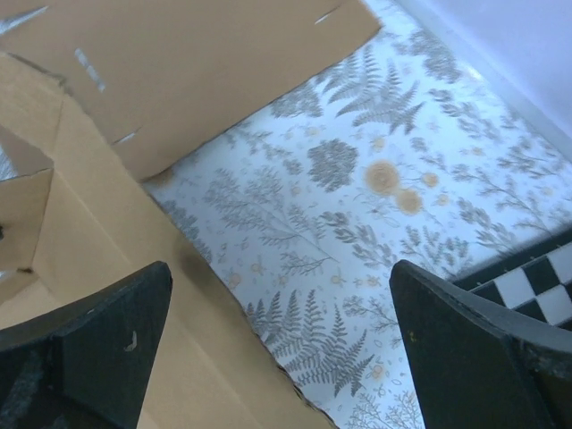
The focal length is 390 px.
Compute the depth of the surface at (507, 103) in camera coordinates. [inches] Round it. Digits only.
19
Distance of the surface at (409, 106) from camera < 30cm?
no
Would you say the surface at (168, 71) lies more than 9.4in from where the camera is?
yes
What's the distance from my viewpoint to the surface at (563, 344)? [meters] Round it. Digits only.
0.07
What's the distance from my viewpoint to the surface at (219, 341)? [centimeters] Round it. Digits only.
18
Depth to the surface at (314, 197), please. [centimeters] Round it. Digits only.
44
